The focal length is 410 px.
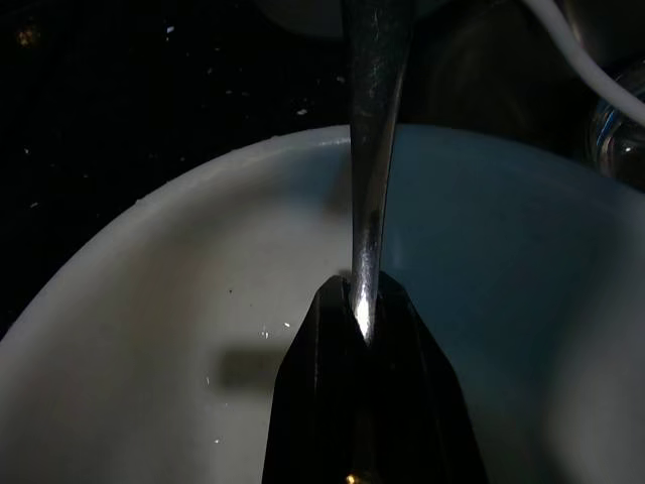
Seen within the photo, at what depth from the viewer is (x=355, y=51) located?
77mm

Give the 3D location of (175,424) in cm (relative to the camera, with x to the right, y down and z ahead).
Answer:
(-4.1, 5.0, 11.2)

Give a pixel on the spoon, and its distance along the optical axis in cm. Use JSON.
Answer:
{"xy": [371, 150], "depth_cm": 8.1}

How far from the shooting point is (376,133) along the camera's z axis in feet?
0.26

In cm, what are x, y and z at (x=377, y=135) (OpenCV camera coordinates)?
(1.0, -2.0, 8.0)

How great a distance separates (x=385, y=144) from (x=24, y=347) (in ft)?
0.29

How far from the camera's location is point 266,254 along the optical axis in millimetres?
116

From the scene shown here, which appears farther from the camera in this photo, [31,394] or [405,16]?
[31,394]

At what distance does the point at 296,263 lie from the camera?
0.12 metres

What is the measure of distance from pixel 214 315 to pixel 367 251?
5.5 cm

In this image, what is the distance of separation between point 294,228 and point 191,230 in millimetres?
27

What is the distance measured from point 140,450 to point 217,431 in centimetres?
2.0

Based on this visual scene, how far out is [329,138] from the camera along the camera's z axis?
0.320 ft

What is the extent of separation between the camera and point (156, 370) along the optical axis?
0.358 feet

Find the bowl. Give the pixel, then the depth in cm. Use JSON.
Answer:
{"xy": [152, 303], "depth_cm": 10.6}

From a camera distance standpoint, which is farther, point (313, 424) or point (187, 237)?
point (187, 237)

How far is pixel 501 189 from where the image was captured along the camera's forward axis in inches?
3.94

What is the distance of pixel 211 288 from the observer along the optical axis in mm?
114
